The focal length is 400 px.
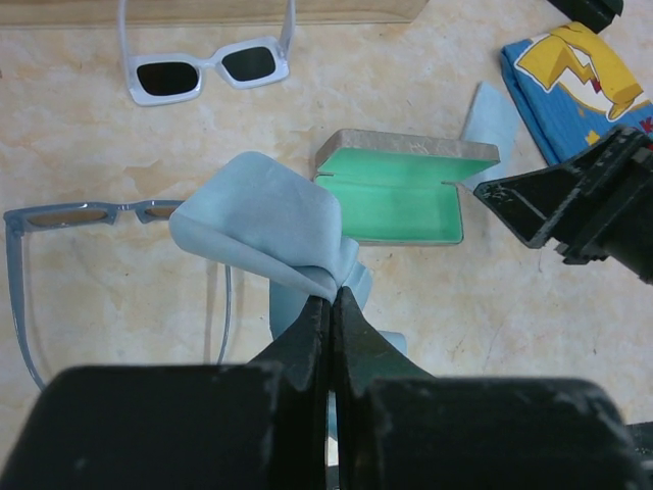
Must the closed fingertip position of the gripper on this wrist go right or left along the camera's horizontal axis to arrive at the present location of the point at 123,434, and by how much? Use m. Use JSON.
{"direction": "left", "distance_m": 0.017}

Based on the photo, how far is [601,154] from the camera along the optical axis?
26.9 centimetres

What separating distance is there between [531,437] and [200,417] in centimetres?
2.6

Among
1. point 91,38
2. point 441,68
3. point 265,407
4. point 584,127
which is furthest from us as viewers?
point 584,127

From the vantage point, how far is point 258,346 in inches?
13.36

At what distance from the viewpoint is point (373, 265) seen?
39.0 cm

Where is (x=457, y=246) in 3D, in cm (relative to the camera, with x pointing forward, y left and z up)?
(42.7, -13.5, -0.1)

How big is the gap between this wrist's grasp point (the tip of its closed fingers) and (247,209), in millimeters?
46

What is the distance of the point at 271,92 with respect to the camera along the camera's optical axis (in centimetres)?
38.4

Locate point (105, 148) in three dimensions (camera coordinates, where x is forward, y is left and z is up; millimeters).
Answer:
(325, 186, 80)

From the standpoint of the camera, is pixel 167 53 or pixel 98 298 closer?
pixel 98 298

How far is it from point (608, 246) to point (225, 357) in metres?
0.306

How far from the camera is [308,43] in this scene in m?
0.408

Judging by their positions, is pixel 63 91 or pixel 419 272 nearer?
pixel 63 91

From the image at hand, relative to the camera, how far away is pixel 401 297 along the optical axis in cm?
39.4

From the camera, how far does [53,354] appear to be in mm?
288

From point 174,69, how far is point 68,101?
0.089 m

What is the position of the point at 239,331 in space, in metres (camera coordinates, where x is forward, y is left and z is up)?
(0.336, 0.078, -0.072)

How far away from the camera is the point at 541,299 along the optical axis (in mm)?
455

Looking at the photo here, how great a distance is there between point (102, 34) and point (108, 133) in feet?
0.297

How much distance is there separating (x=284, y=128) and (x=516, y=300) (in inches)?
12.28

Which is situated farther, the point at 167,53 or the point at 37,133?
the point at 167,53

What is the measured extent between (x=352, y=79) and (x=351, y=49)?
0.035 meters

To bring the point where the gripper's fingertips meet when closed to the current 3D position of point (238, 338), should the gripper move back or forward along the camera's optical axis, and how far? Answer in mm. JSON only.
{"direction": "forward", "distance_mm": 186}

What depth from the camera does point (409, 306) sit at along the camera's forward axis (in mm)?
396

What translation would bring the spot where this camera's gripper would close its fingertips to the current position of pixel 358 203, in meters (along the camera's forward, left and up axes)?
(0.244, -0.025, 0.060)

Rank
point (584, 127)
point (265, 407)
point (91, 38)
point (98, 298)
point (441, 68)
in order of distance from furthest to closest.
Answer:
point (584, 127) → point (441, 68) → point (91, 38) → point (98, 298) → point (265, 407)
